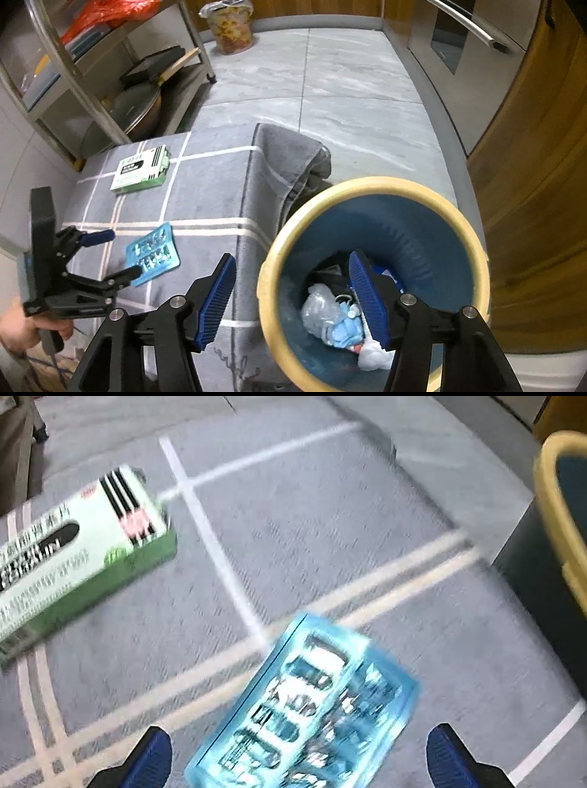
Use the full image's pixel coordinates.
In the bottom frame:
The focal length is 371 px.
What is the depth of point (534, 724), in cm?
16.2
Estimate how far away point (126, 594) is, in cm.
18.7
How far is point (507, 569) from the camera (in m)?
0.284
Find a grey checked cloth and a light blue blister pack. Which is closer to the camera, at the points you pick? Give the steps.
Grey checked cloth: at (241, 511), depth ≈ 21.0 cm
Light blue blister pack: at (307, 741), depth ≈ 15.1 cm
Comparison: 15.1 < 21.0
Closer to the camera: light blue blister pack
